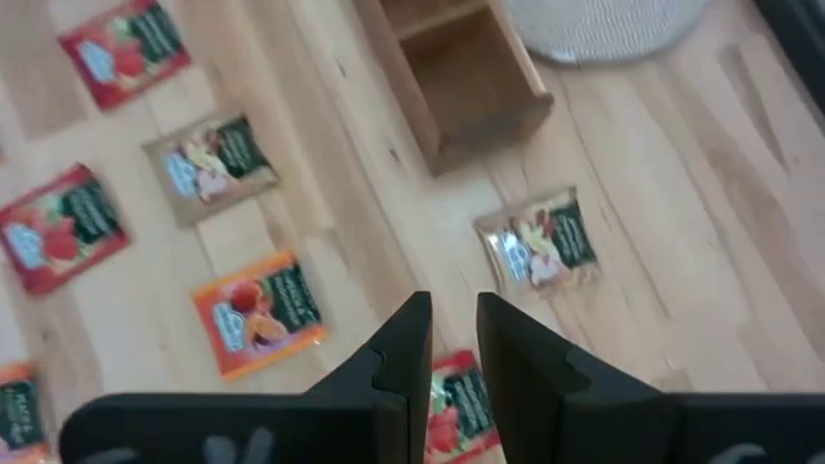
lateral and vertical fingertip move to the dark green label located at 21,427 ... 267 mm left, 157 mm down
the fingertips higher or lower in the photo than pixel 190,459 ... Higher
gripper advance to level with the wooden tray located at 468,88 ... 223 mm
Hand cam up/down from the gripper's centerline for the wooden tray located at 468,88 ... Up
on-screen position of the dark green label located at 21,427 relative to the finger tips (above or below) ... Below
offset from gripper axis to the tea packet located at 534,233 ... 73 mm right, 47 mm down
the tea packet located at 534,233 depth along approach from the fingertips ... 179 mm
